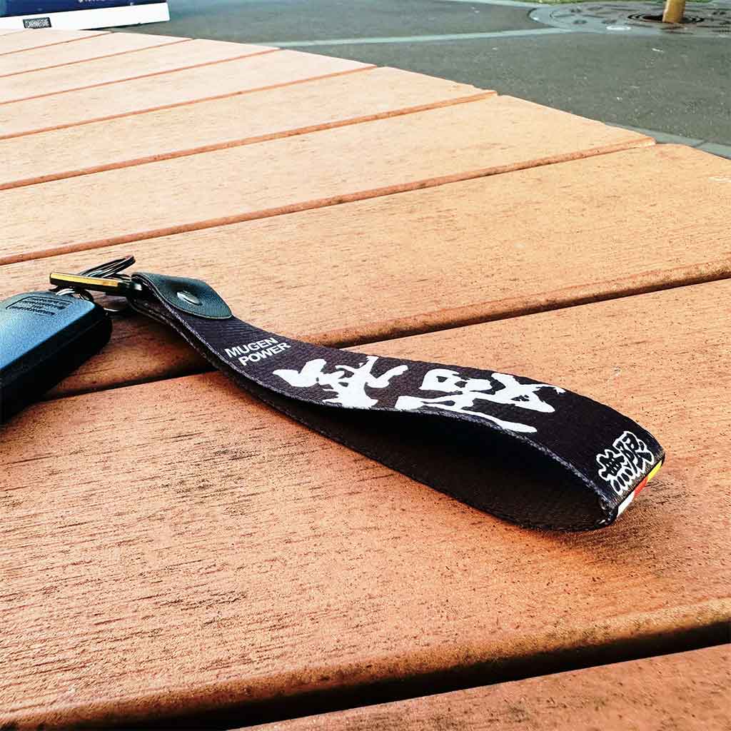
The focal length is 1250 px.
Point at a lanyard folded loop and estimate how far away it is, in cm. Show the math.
Pixel: (430, 415)
Edge pixels: (133, 305), (638, 488)
Span in pixels = sqrt((638 - 133)**2 + (488 - 305)**2) = 537 px
Real span ~ 11.7 cm
Depth = focal length * real span / span in pixels = 1250 * 11.7 / 537 = 27.2 cm
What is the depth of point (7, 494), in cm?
27.2
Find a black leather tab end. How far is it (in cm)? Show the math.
Pixel: (186, 295)
Edge pixels: (133, 274), (231, 313)
Span in pixels = sqrt((231 - 133)**2 + (313 - 274)**2) = 105 px
Real span ~ 2.8 cm
Depth = focal length * real span / span in pixels = 1250 * 2.8 / 105 = 33.3 cm
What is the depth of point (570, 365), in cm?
30.3
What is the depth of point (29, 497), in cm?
27.0
